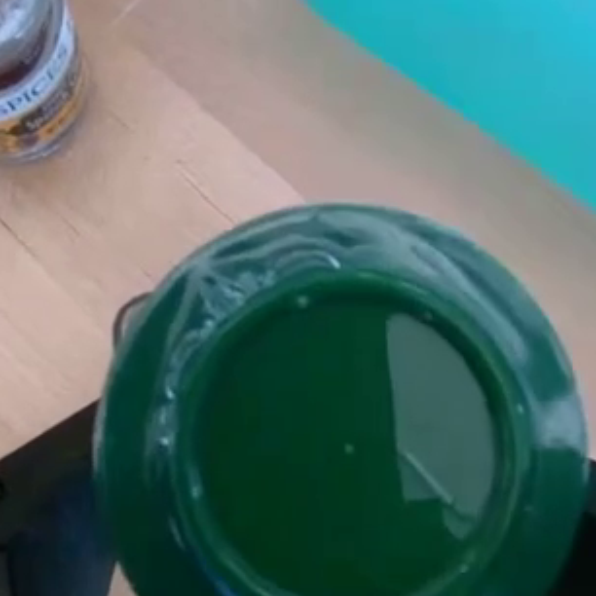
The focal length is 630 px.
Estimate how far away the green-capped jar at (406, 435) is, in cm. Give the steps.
Actual size ≈ 5.1 cm
Opposite edges: (94, 435), (587, 435)
Size in pixels = 587 - 94 = 493 px
Distance from the camera = focal length * actual size / size in pixels = 630 * 5.1 / 493 = 6.5 cm
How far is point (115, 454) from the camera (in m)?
0.067
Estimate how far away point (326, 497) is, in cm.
6.2
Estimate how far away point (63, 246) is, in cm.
16.3
